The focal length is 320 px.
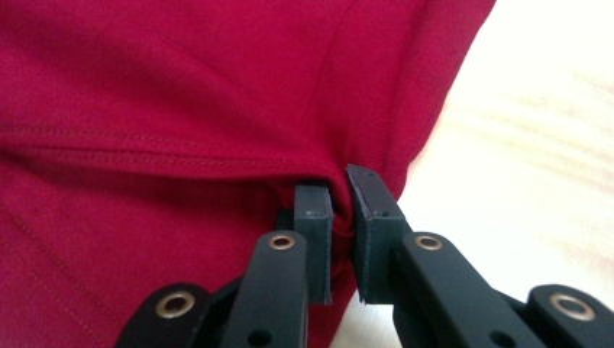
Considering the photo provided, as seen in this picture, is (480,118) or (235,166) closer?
(235,166)

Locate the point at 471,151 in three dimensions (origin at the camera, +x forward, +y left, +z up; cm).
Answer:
(14.5, -7.6, 1.0)

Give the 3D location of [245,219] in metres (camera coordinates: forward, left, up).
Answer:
(0.117, 0.023, -0.017)

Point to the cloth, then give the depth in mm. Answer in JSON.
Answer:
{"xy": [202, 93], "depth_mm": 113}

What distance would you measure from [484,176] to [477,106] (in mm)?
34

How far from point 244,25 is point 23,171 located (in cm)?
9.9

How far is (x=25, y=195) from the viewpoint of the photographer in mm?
107

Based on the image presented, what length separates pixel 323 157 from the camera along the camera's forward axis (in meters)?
0.109

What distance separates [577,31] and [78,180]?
0.236 meters

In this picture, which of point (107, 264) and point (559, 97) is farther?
point (559, 97)

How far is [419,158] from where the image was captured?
0.140 meters

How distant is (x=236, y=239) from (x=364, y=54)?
0.282 feet

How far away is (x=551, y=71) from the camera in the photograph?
6.12 inches

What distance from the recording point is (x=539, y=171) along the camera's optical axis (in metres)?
0.143

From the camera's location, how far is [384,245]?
0.074 metres

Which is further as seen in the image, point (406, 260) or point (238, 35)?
point (238, 35)

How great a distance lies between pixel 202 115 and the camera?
0.116 metres

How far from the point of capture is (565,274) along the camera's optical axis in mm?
129
